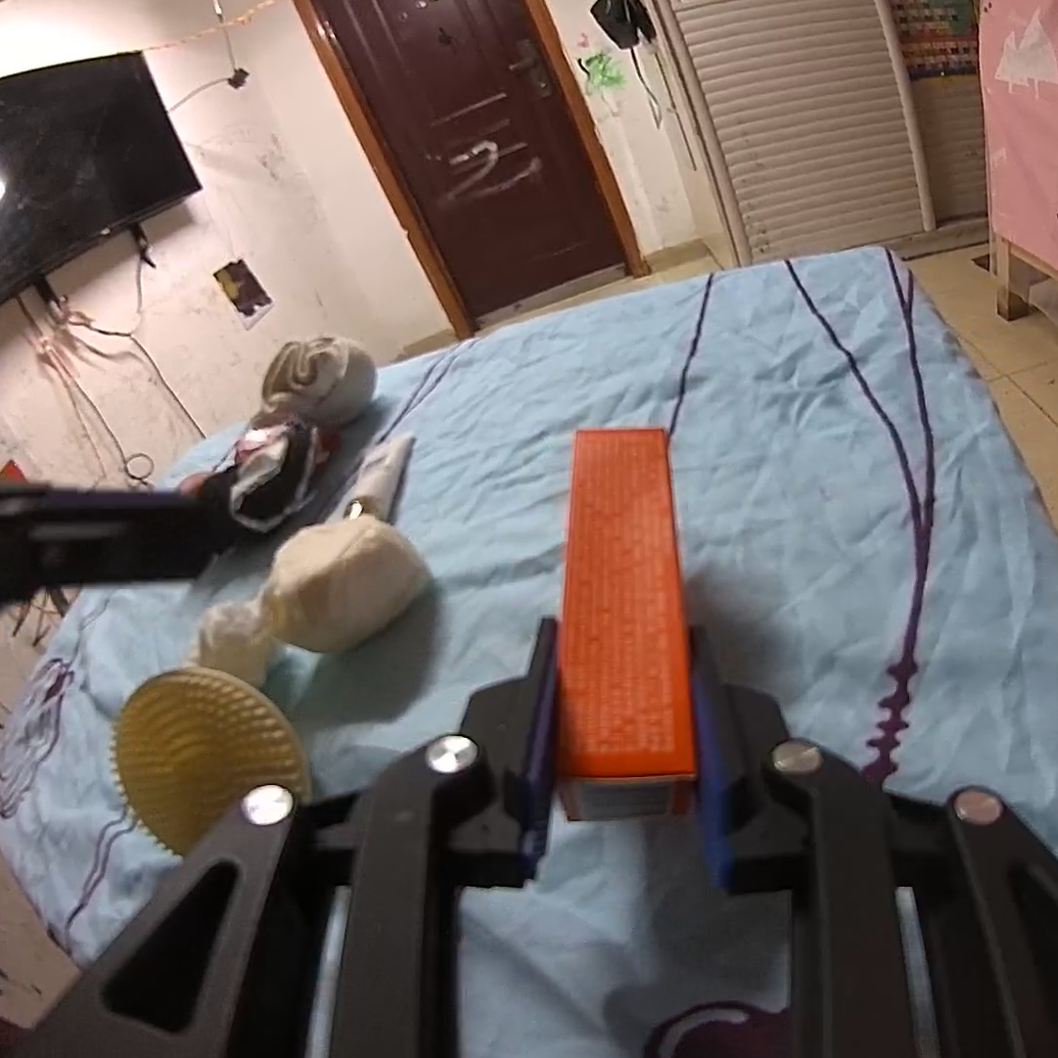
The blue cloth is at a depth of 151 millimeters.
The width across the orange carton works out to 23 millimeters.
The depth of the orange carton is 93 millimeters.
